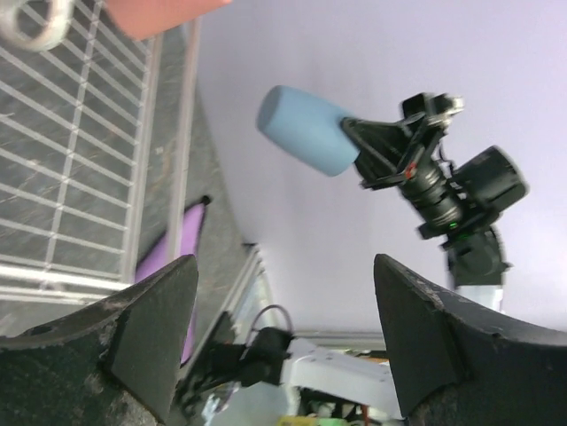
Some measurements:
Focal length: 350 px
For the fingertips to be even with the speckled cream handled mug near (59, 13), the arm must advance 7.6 inches.
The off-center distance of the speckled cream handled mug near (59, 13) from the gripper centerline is 6.5 inches left.
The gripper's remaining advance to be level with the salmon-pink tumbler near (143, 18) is 13.4 inches.
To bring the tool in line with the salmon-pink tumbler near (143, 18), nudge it left.
